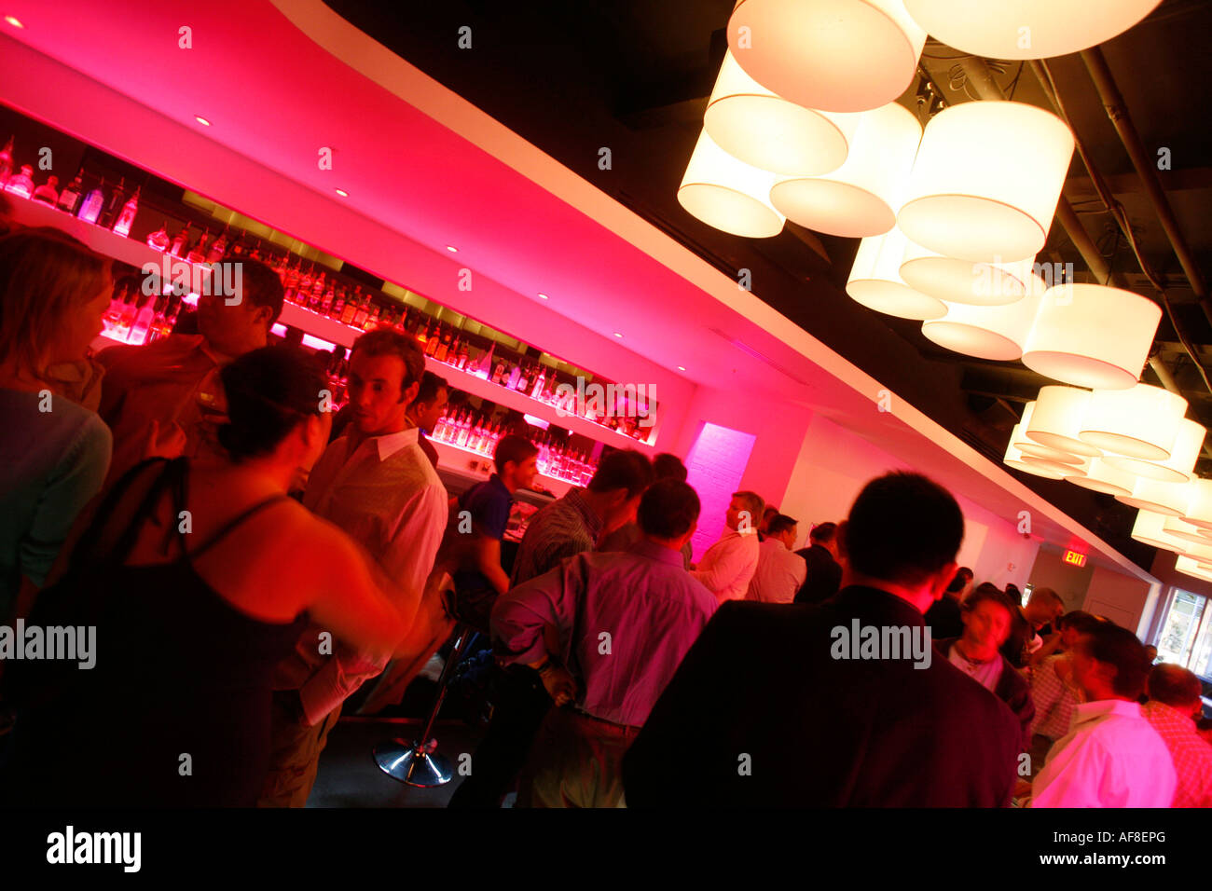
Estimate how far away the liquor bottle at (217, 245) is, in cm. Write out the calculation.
Endpoints: (229, 224), (210, 264)
Actual span ≈ 30.5 cm
Apparent span = √((229 - 210)² + (264 - 224)²) = 44 px
Focal length ≈ 720 px
Distance from the camera = focal length × actual span / apparent span = 720 × 30.5 / 44 = 499.1 cm
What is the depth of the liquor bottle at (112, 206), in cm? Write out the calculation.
Endpoints: (123, 178), (103, 226)
Actual span ≈ 33.5 cm
Apparent span = √((123 - 103)² + (226 - 178)²) = 52 px
Distance from the camera = focal length × actual span / apparent span = 720 × 33.5 / 52 = 463.8 cm
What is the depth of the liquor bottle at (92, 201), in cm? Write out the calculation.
Endpoints: (101, 178), (87, 222)
Actual span ≈ 29.1 cm
Apparent span = √((101 - 87)² + (222 - 178)²) = 46 px
Distance from the camera = focal length × actual span / apparent span = 720 × 29.1 / 46 = 455.5 cm
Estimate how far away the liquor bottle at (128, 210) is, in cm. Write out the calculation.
Endpoints: (139, 189), (119, 235)
Actual span ≈ 32.7 cm
Apparent span = √((139 - 119)² + (235 - 189)²) = 50 px
Distance from the camera = focal length × actual span / apparent span = 720 × 32.7 / 50 = 470.9 cm
